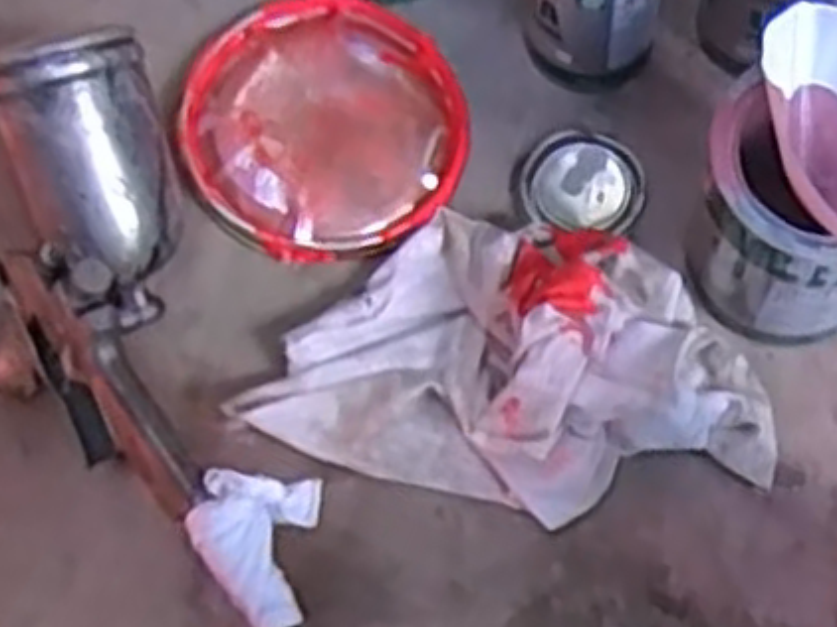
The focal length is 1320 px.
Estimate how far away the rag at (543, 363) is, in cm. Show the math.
Edges: (286, 335), (775, 479)
Physical size ~ 25.1 cm
Apparent size = sqrt((775 - 286)**2 + (479 - 335)**2) = 510 px
Distance = focal length * physical size / apparent size = 1320 * 25.1 / 510 = 65.0 cm
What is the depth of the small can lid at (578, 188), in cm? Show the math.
Edges: (511, 181), (645, 182)
Physical size ~ 7.4 cm
Apparent size = sqrt((645 - 511)**2 + (182 - 181)**2) = 134 px
Distance = focal length * physical size / apparent size = 1320 * 7.4 / 134 = 72.9 cm
